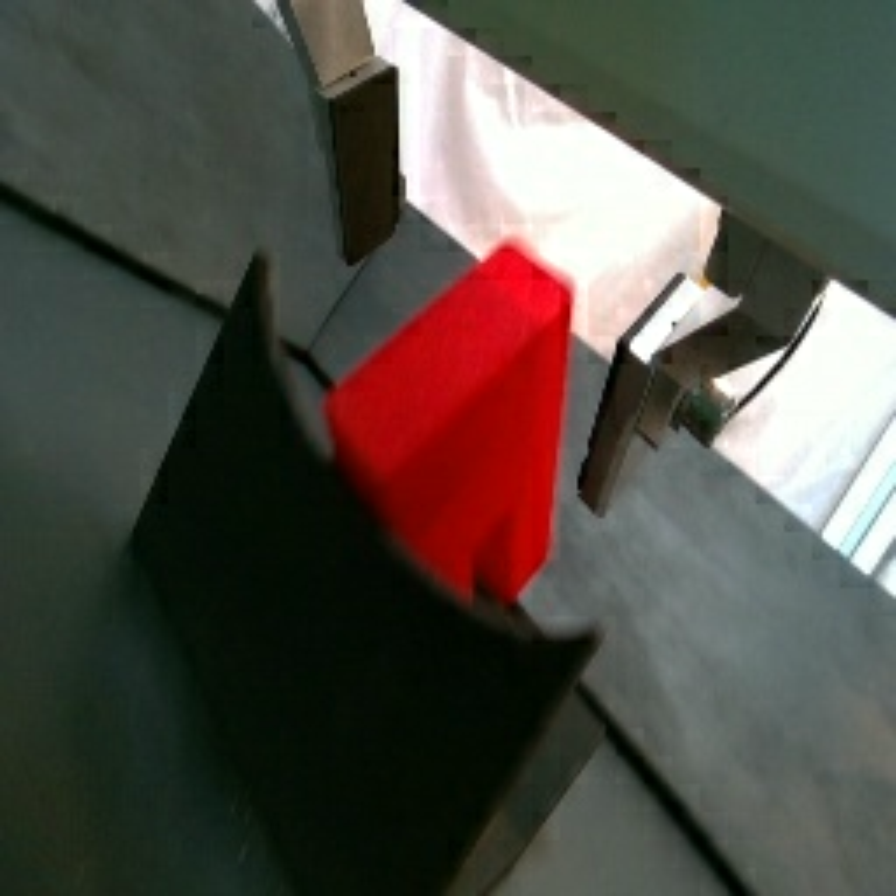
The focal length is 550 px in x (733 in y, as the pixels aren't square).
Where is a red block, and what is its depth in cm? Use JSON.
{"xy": [449, 432], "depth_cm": 12.3}
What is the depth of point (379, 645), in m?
0.12
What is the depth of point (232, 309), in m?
0.15
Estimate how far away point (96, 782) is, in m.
0.11
